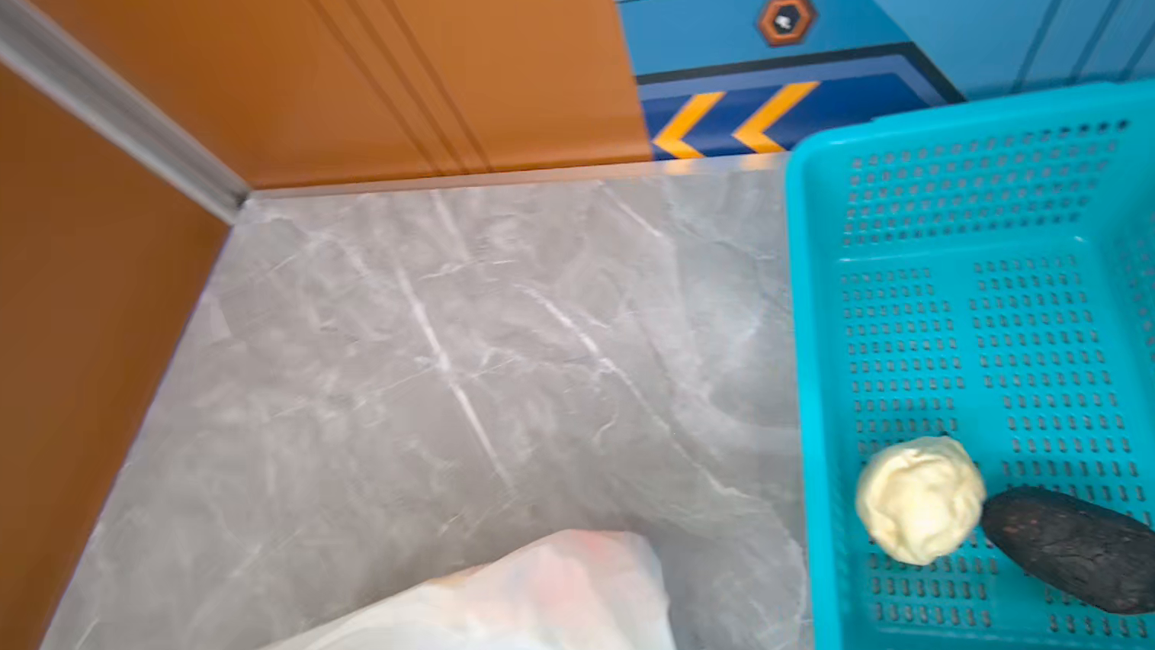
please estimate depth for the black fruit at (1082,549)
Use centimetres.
About 28.9 cm from the camera.

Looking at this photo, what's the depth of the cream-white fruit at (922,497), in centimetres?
30.5 cm.

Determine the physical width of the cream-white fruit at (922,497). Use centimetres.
7.5 cm

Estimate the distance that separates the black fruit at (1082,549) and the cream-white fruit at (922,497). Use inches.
Just about 3.4 in.

